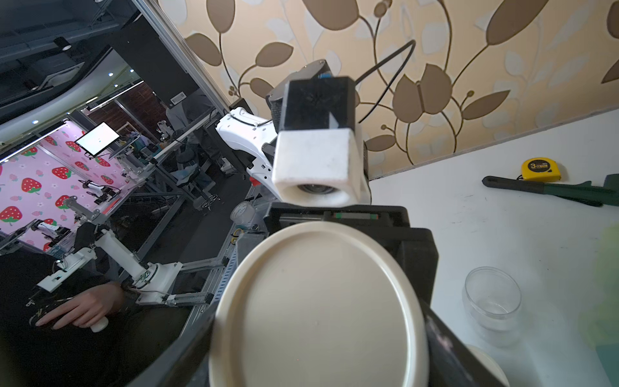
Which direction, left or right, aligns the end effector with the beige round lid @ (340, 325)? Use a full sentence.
To center on the beige round lid @ (340, 325), the arm must translate right.
